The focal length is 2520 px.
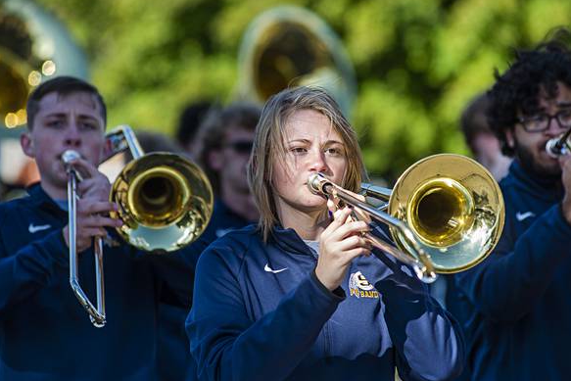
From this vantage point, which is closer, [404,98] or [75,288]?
[75,288]

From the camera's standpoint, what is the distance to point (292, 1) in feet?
82.0

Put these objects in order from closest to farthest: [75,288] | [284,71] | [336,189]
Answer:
[336,189], [75,288], [284,71]

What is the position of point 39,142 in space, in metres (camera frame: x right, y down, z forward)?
(-0.91, -0.18, 9.37)

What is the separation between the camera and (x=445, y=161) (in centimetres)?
701

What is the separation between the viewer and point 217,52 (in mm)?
27444

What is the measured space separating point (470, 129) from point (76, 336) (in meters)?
5.14

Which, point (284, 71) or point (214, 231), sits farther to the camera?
point (284, 71)

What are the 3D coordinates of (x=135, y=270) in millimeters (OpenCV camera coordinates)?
(-539, 289, 9090)

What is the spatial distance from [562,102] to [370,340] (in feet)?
9.91

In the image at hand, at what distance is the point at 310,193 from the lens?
6.63 m

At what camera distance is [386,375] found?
663 cm

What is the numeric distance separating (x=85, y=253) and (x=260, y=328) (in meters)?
2.89

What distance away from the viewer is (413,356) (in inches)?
257

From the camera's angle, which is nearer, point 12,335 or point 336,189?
point 336,189

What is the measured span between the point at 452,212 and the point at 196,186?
2270mm

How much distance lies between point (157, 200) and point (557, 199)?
4.92 feet

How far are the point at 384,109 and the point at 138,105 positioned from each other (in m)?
3.86

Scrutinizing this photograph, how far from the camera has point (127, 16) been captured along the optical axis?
2774 cm

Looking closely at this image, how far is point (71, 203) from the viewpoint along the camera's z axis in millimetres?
8670

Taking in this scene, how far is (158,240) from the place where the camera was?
29.2 feet

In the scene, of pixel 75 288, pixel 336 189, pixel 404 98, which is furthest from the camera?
pixel 404 98

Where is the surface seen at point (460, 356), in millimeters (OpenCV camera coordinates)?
(460, 434, 6614)
